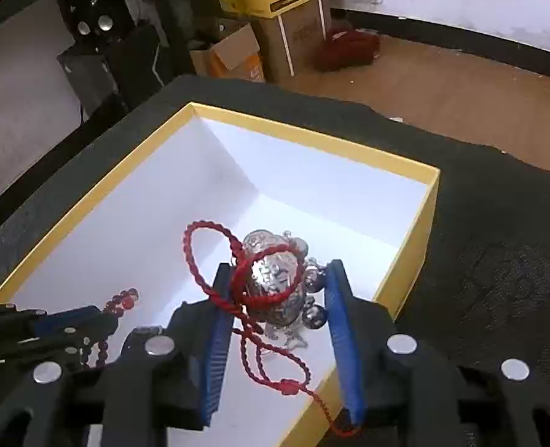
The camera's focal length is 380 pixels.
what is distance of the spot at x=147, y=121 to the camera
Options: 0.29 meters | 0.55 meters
0.55 meters
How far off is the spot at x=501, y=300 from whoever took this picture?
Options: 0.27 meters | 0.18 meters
0.27 meters
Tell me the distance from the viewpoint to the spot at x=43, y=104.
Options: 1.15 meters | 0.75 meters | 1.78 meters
1.15 meters
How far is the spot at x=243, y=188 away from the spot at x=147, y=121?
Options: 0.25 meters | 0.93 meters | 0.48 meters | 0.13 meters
0.25 meters
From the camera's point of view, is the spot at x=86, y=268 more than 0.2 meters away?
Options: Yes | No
Yes
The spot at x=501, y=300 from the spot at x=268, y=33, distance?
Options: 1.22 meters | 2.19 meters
1.22 meters
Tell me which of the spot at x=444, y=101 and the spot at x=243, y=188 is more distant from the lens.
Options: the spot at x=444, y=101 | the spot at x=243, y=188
the spot at x=444, y=101
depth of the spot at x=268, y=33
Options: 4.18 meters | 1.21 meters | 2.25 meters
1.21 meters
